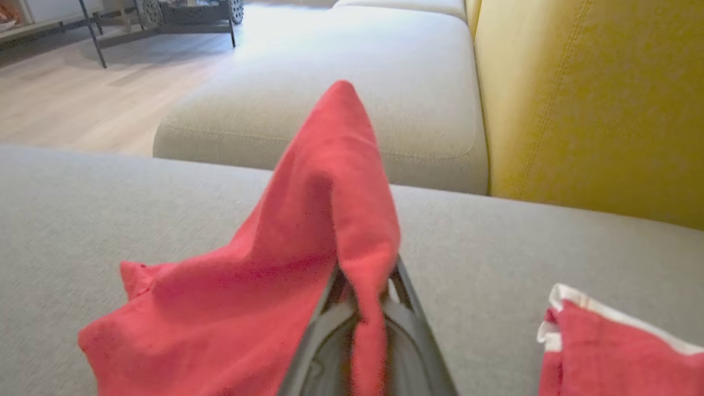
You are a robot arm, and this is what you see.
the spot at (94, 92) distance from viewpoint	67.1in.
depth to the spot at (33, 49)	90.3in.
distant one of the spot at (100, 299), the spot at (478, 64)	The spot at (478, 64).
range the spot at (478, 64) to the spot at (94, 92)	65.0in.
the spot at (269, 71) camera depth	31.1in.
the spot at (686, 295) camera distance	11.2in.
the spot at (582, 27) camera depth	15.9in.
